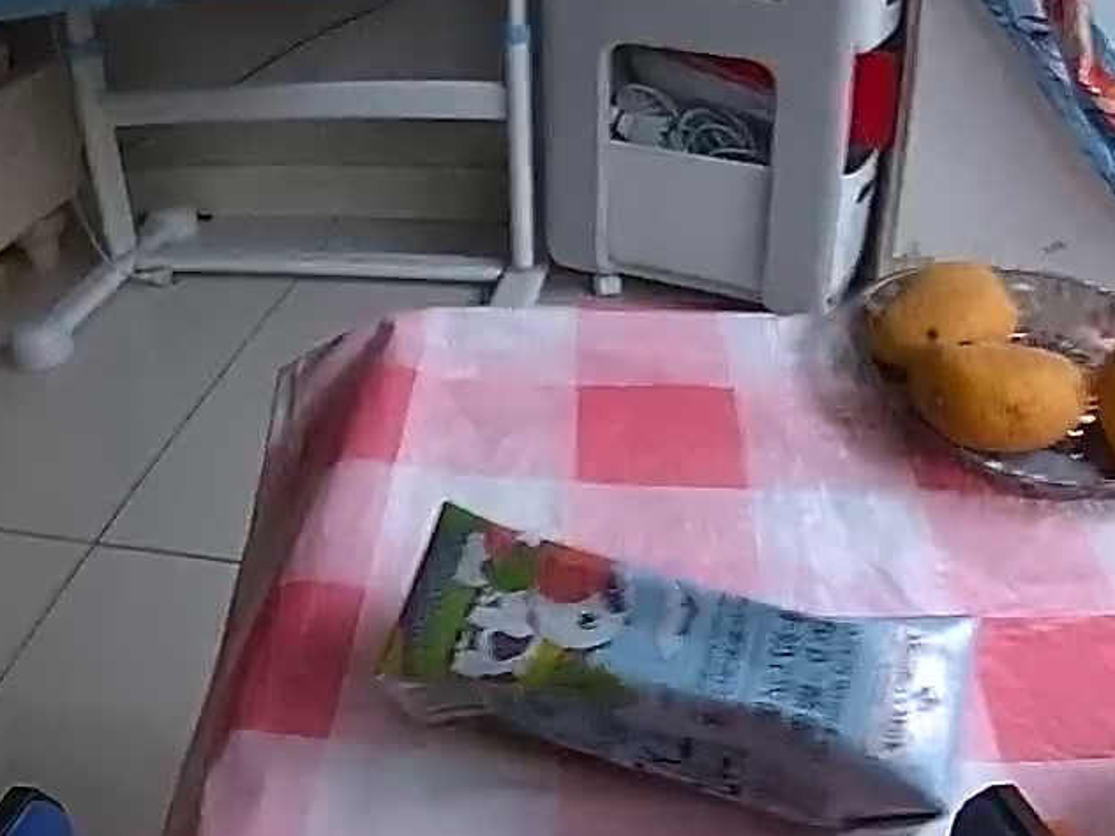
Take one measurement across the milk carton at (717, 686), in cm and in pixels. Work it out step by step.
True size ≈ 12.1 cm
Endpoints: (398, 615), (960, 740)
Size in pixels = sqrt((960 - 398)^2 + (740 - 615)^2) = 576 px
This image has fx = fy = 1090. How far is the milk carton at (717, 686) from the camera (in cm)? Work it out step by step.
Depth = focal length * true size / size in pixels = 1090 * 12.1 / 576 = 22.9 cm
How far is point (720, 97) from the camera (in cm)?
112.1
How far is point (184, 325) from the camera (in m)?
1.349
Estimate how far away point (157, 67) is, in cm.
142.2
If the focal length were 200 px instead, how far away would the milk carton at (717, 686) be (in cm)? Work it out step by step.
Depth = focal length * true size / size in pixels = 200 * 12.1 / 576 = 4.2 cm
